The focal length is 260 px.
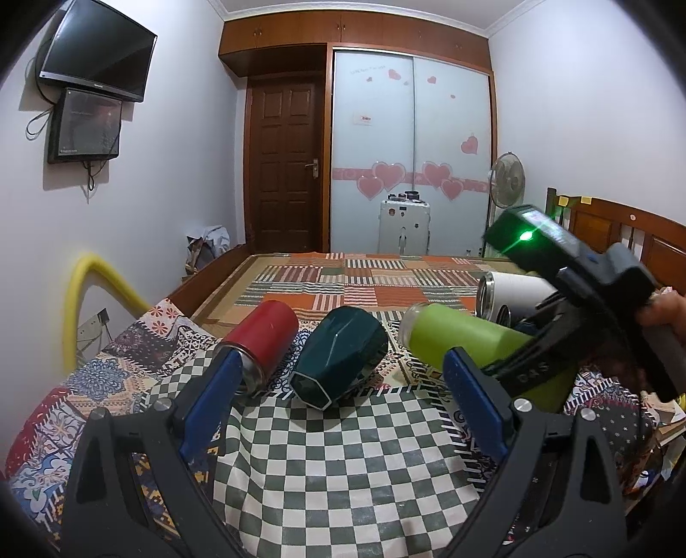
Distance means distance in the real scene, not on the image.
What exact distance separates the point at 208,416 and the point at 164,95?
1879 mm

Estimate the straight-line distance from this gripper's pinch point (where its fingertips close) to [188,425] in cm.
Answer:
8.5

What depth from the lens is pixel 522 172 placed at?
5.123 ft

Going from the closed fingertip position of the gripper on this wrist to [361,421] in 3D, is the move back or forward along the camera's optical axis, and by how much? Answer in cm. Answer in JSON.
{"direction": "forward", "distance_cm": 7.5}

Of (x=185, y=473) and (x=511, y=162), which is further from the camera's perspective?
(x=511, y=162)

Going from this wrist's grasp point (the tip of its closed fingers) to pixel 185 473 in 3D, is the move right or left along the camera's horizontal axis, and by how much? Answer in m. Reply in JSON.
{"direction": "left", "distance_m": 0.038}

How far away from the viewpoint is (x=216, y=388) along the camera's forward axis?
84 millimetres

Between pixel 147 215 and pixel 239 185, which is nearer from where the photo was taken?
pixel 147 215

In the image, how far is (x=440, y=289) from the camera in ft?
3.24

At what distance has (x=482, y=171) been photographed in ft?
6.71

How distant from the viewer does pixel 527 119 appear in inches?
56.04

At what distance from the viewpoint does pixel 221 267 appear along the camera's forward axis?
0.98 m

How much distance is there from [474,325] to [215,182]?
8.048ft

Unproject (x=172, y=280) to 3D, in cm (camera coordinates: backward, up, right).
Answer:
(-149.0, -2.4, -114.1)

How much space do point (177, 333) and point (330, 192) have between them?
72.15 inches

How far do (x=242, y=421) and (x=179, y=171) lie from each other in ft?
6.09

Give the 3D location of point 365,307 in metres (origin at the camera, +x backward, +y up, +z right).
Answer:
(-0.838, -0.099, 0.072)

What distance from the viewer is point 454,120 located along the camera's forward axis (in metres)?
1.89

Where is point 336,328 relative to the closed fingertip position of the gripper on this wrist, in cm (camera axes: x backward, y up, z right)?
(-10.2, -1.1, -0.6)

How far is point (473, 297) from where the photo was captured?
0.92 meters

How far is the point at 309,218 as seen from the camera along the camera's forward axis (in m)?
2.75

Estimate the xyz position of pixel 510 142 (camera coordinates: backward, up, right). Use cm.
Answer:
(-173.6, 116.8, 145.5)

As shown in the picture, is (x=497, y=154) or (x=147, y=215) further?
(x=497, y=154)

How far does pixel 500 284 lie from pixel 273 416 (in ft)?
1.04

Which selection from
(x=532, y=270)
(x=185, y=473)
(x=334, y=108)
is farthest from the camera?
(x=334, y=108)

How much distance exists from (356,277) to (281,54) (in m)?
2.25

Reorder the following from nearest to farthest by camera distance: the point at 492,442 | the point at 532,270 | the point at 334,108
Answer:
1. the point at 492,442
2. the point at 532,270
3. the point at 334,108
